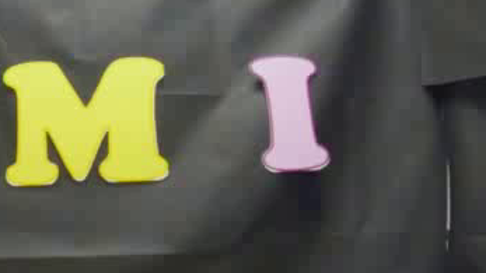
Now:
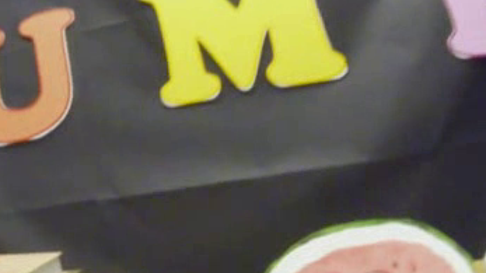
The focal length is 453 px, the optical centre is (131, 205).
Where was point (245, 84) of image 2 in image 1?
[79, 175]
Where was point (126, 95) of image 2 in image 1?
out of view
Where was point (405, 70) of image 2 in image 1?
[219, 178]
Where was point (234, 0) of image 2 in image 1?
[85, 99]
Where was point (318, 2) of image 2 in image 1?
[156, 110]
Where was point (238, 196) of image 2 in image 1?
[56, 269]
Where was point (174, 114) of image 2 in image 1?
[14, 192]
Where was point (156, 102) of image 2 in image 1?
[1, 180]
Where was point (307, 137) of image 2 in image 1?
[121, 226]
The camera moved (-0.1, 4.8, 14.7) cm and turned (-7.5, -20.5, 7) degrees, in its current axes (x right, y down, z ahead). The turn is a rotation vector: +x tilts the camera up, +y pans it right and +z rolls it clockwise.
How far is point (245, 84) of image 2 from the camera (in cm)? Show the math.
Match in image 1: (79, 175)
Lens distortion: too large to triangulate
Depth ~ 79.3 cm
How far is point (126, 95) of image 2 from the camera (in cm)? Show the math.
Match in image 1: out of view, so can't triangulate
Depth ~ 88.1 cm
